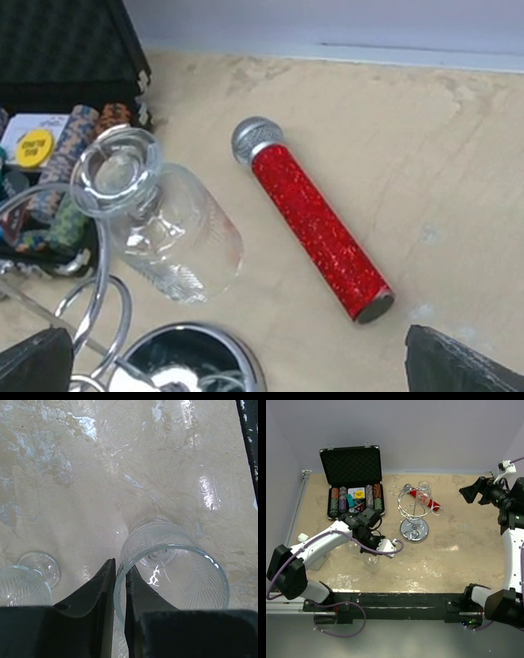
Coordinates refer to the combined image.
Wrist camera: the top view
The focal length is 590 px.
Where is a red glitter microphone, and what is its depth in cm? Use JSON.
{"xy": [317, 219], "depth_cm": 49.9}
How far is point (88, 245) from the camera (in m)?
0.580
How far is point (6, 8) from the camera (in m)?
0.626
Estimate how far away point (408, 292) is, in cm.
47.9
